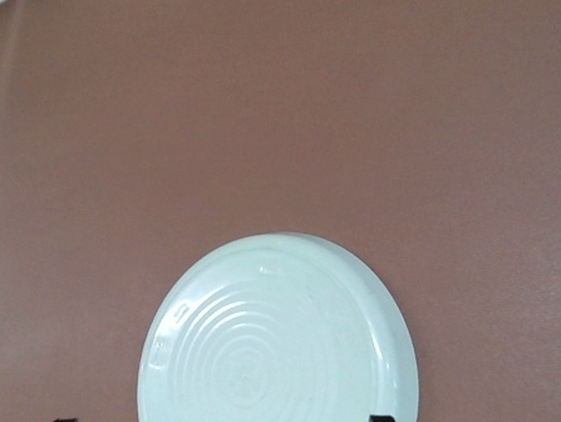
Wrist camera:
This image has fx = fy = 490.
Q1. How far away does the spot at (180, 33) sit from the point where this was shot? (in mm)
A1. about 431 mm

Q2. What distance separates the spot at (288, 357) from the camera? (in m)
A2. about 0.260 m

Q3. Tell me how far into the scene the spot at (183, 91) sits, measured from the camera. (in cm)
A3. about 40.3 cm

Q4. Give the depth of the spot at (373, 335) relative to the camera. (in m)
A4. about 0.241 m

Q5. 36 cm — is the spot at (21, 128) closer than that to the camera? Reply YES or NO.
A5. NO

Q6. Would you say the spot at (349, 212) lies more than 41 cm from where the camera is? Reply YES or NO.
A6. NO

